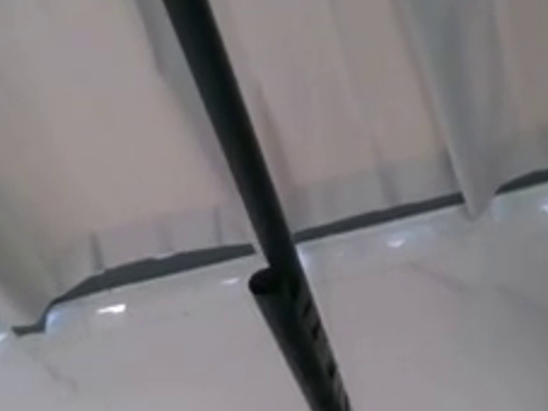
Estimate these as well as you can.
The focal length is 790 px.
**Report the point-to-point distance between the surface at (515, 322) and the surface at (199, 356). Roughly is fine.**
0.6 meters

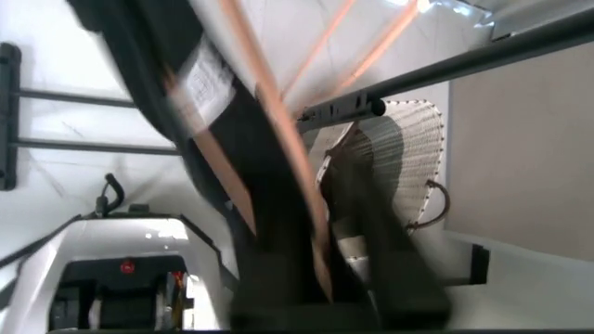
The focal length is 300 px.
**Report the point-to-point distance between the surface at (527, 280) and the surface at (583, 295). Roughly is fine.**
0.2 meters

